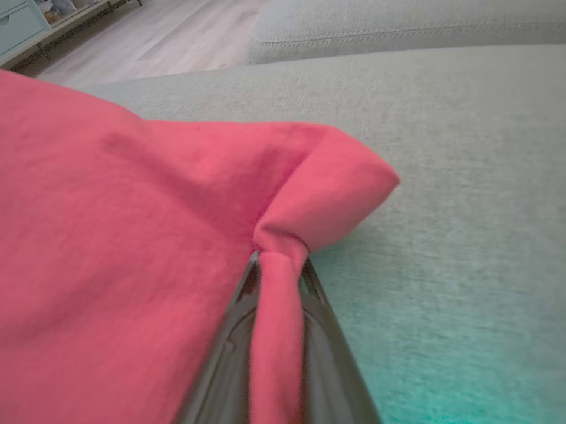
Ranking the surface at 311,241 and the surface at 397,148 by depth, the farther comes out as the surface at 397,148.
Looking through the camera, the surface at 415,126 is about 15.3 cm away.
Weighing the surface at 423,128 against the surface at 520,269 for camera distance, the nearer is the surface at 520,269.
How much farther the surface at 491,301 is than the surface at 237,382 from the camera: 3.0 cm.
The distance from the surface at 415,126 to the surface at 520,269 is 8.6 cm.
